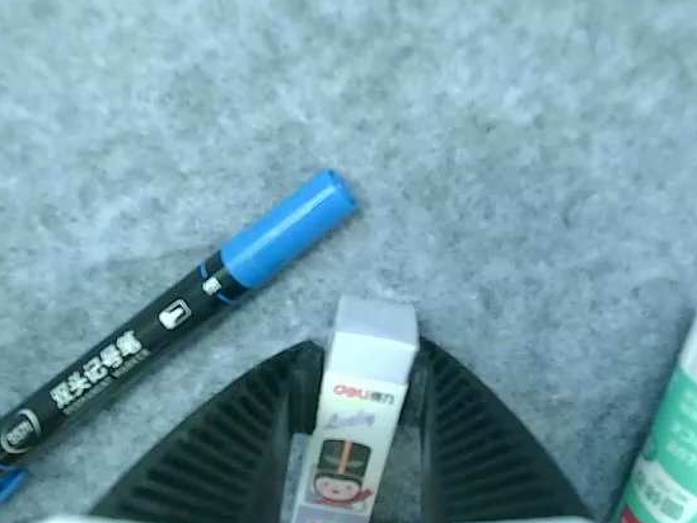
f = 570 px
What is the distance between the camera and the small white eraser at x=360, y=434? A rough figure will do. Maybe 11cm.
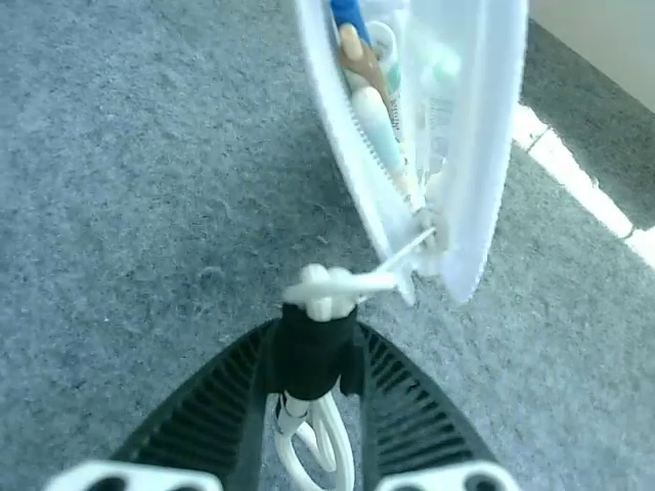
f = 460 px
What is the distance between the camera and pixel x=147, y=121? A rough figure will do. Maybe 30cm.
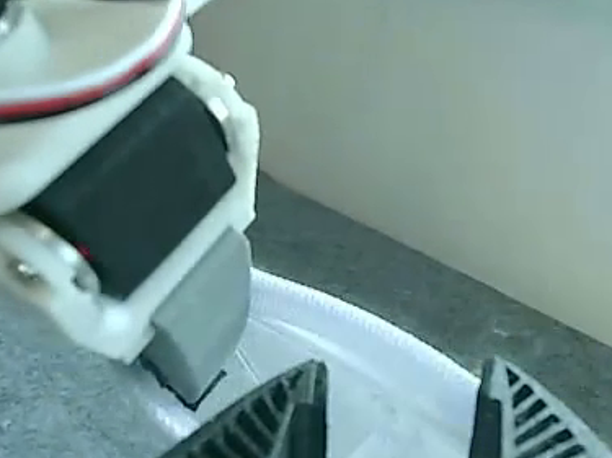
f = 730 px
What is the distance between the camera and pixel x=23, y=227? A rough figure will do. Maybe 11cm.
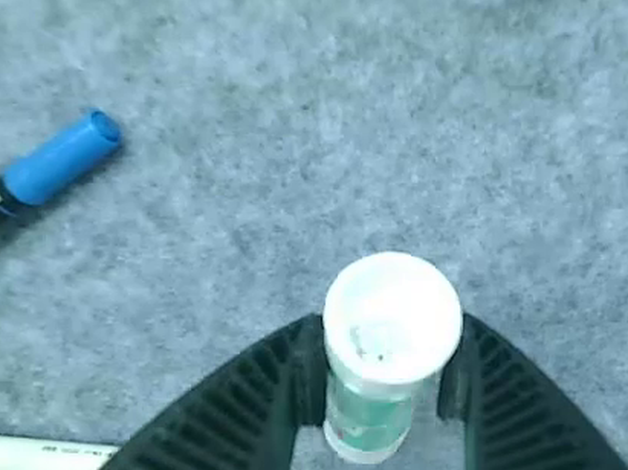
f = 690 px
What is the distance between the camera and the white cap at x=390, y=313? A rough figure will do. Maybe 11cm.
